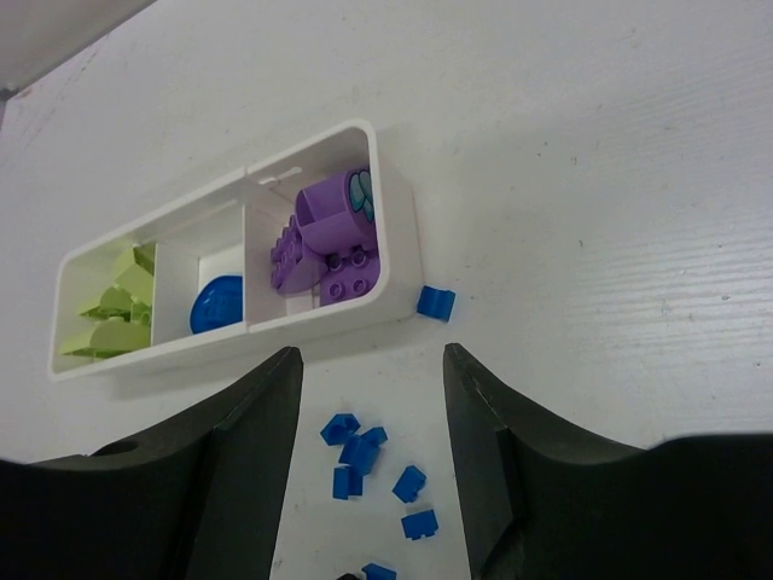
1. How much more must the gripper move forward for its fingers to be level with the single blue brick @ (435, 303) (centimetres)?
about 8.0 centimetres
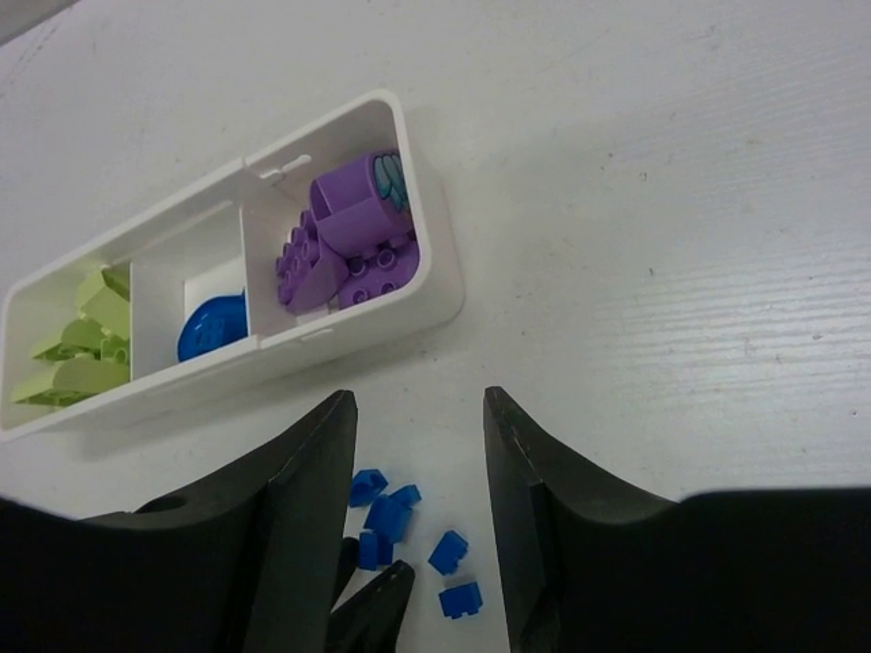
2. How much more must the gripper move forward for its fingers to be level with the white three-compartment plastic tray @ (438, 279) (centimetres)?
about 6.5 centimetres
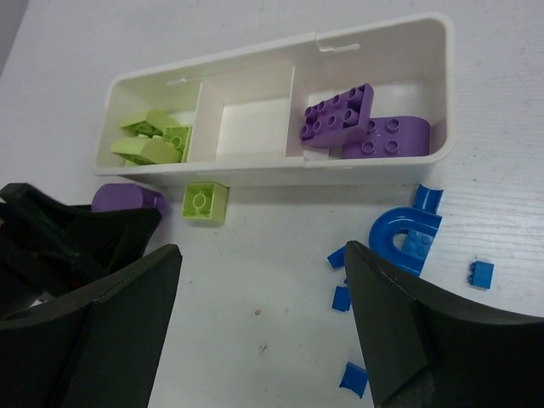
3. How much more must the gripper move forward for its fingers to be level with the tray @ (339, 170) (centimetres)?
about 7.5 centimetres
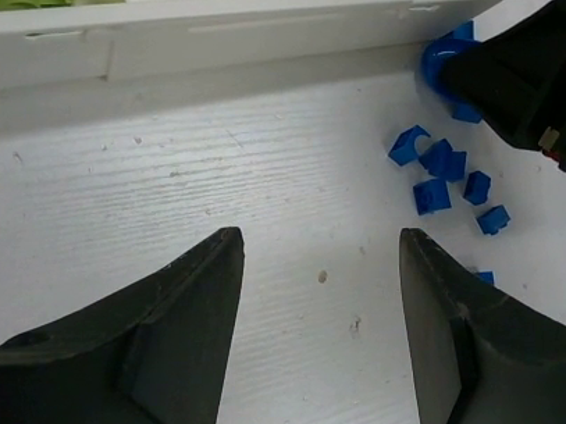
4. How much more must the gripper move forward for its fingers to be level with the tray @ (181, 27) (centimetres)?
about 7.5 centimetres
